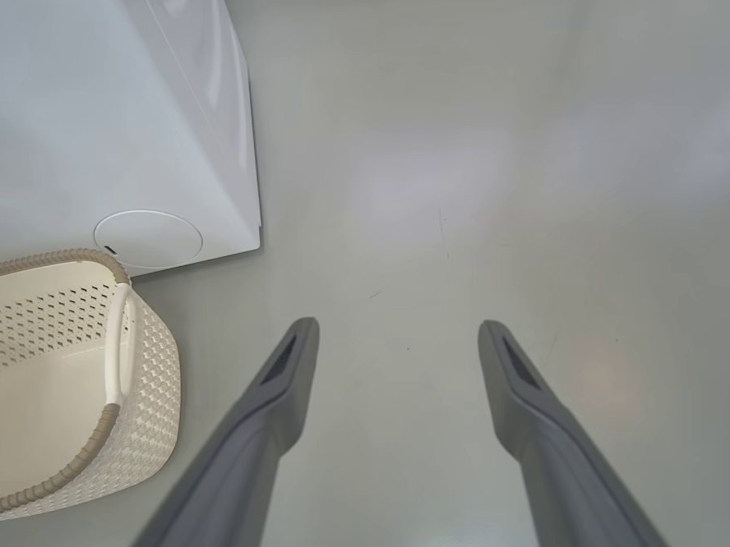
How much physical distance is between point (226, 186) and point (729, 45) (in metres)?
1.030

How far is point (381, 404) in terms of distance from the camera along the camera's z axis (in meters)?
0.453

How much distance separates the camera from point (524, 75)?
76.5cm

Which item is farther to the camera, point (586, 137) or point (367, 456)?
point (586, 137)

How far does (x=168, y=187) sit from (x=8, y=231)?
0.579ft

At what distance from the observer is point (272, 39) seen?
34.10 inches

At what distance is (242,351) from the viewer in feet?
1.643

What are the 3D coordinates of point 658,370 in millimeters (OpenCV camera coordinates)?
(348, 116, 446)

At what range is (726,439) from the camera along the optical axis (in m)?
0.397

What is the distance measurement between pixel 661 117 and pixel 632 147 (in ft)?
0.351

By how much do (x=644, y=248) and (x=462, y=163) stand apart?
0.973ft

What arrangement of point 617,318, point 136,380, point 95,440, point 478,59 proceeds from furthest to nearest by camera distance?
point 478,59 > point 617,318 > point 136,380 > point 95,440

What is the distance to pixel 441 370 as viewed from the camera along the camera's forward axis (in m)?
0.469

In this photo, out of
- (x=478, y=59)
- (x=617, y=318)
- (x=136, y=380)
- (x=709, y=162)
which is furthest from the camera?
(x=478, y=59)

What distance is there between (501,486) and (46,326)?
1.803 ft

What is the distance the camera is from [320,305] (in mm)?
528

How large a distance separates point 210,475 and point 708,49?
1.125 m

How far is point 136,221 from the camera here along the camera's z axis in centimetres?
44.9

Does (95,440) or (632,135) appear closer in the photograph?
(95,440)

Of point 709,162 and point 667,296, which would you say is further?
point 709,162

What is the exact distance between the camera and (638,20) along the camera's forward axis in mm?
847

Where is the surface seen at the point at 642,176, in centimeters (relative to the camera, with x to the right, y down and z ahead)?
(43.6, -15.4, 60.9)

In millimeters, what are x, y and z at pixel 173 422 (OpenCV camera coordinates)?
(-215, 168, 445)
